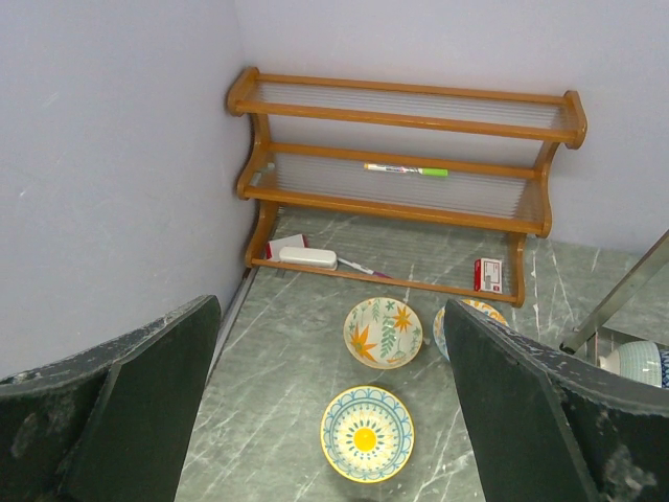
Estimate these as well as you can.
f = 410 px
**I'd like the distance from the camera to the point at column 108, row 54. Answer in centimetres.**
Approx. 37.7cm

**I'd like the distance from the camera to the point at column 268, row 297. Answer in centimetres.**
Approx. 73.5cm

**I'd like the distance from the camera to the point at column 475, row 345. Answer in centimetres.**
Approx. 11.5cm

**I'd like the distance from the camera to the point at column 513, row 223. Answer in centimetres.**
Approx. 62.8cm

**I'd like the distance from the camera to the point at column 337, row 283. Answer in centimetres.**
Approx. 75.1cm

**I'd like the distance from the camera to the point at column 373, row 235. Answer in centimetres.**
Approx. 81.6cm

